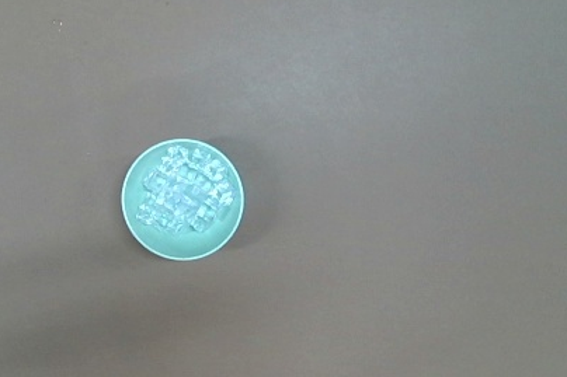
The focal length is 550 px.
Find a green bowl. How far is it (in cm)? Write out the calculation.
Location: (190, 245)
Edge pixels: (122, 199), (243, 199)
Apparent size = 243 - 122 = 121 px
Physical size ~ 13.5 cm
Depth = focal length * physical size / apparent size = 550 * 13.5 / 121 = 61.4 cm
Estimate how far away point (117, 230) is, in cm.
65.3
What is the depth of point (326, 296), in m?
0.66
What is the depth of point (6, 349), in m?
0.67
